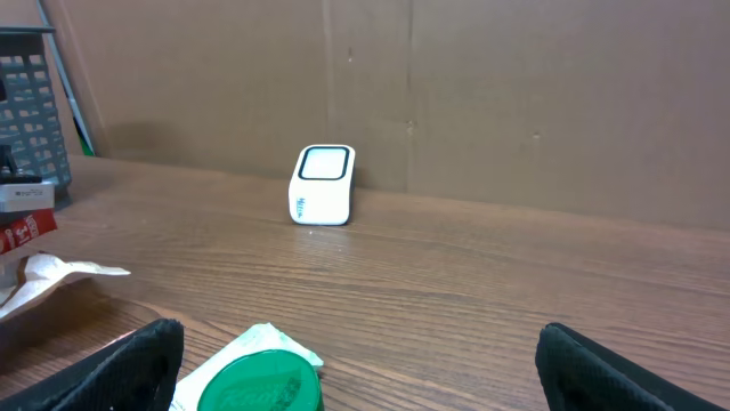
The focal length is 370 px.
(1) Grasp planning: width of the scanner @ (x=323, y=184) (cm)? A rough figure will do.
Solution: For the scanner @ (x=323, y=184), the width is 9 centimeters.
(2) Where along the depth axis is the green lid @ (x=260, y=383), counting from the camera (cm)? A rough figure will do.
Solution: The z-distance from the camera to the green lid @ (x=260, y=383) is 21 centimeters.
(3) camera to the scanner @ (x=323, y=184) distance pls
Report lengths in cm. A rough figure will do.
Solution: From the lens, the scanner @ (x=323, y=184) is about 53 centimeters away.
